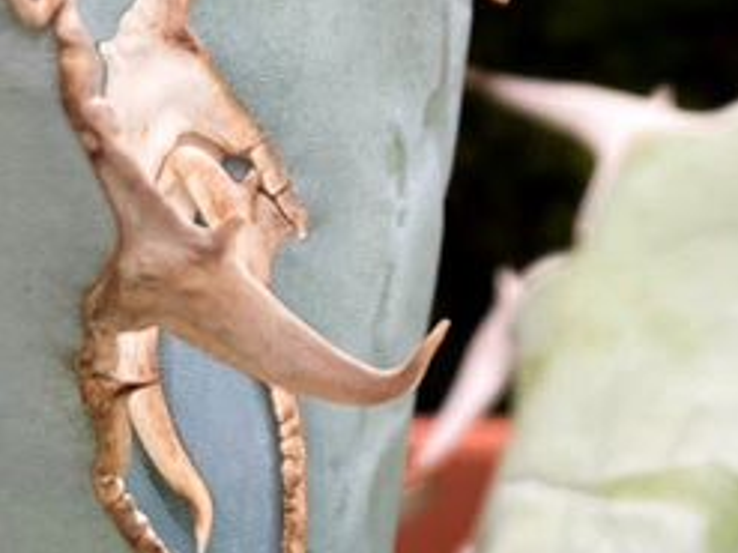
what length is the curved dried thorn at <216, 288>
No need to be exact. Tell me briefly.
0.04 metres.
Does the curved dried thorn at <216, 288> have a width larger than 0.025 metres? Reply YES or NO.
NO.
Checking: how far is the curved dried thorn at <216, 288> from my camera right now? No need to be exact. Tell me briefly.
About 0.33 metres from the camera.
